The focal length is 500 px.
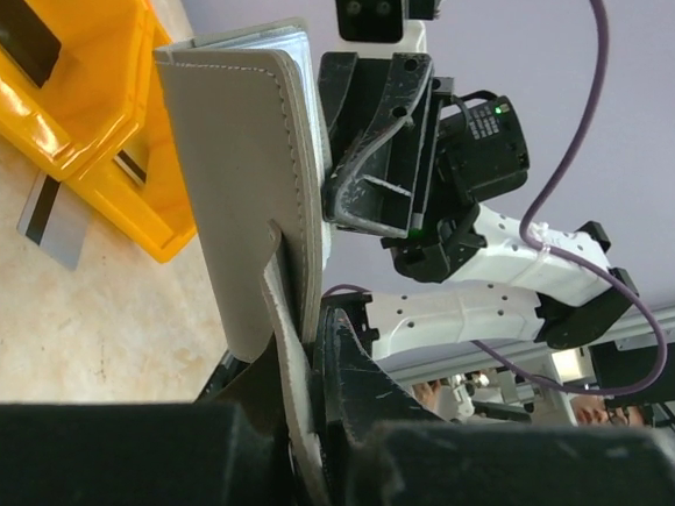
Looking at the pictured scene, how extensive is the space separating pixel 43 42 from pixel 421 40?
0.304m

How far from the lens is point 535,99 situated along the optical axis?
2.520 ft

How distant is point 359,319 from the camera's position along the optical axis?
1.845 feet

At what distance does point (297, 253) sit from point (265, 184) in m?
0.020

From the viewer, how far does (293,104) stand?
0.116 m

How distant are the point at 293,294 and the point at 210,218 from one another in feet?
0.140

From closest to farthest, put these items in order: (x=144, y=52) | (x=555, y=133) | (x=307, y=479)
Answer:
(x=307, y=479) → (x=144, y=52) → (x=555, y=133)

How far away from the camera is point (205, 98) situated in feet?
0.428

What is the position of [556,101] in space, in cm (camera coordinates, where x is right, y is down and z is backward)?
(32.8, -22.7, -76.6)

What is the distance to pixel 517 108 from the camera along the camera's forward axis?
776mm

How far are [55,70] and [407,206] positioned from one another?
0.319 metres

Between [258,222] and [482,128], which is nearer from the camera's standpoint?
[258,222]

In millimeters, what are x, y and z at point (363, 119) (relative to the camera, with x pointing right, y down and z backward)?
(14, -74, -279)

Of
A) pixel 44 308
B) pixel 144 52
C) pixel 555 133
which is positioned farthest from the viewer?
pixel 555 133

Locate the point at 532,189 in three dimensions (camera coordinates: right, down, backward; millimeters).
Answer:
(310, -102, -815)

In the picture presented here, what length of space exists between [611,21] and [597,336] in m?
0.460

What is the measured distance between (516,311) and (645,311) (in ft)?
0.394

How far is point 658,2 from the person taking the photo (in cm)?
70.4

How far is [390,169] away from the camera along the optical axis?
0.275 m

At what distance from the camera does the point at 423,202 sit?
11.40 inches

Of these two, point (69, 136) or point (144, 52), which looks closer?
point (69, 136)

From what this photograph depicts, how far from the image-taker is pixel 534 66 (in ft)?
2.464
